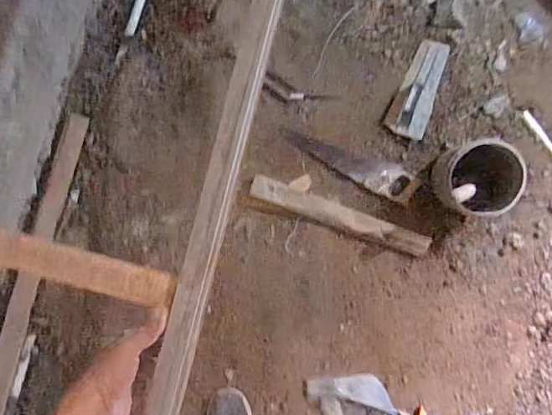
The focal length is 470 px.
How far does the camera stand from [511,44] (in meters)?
1.411

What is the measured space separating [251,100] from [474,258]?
90.4 centimetres

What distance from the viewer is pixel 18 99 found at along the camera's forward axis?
45.02 inches

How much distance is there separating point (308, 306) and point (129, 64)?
2.891 feet

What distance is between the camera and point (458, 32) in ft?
4.465

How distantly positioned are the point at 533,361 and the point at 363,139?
73.2cm

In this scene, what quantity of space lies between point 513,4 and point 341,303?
1.040 m

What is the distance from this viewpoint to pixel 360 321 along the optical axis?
1.204 meters

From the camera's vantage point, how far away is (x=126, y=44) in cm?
142.7

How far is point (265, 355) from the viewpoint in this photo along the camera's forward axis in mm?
1180

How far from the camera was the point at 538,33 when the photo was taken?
143.2 centimetres

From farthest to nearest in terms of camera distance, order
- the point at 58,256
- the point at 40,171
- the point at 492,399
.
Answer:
the point at 40,171, the point at 492,399, the point at 58,256

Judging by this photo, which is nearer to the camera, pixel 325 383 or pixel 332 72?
pixel 325 383

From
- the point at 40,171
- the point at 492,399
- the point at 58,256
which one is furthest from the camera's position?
the point at 40,171

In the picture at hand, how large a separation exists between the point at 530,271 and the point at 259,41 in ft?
3.320

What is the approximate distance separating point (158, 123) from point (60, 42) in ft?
1.062

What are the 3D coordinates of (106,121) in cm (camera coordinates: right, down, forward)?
(-48.7, -24.6, 137.0)

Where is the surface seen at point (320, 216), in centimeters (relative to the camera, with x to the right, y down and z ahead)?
(11.9, 2.6, 125.4)

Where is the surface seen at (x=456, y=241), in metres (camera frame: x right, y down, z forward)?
(0.485, 0.094, 1.252)

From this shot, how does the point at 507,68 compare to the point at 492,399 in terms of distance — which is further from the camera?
the point at 507,68

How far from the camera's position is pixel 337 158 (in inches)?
50.95

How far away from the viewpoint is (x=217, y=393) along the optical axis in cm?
113.8

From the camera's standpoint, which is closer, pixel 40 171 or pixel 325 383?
pixel 325 383
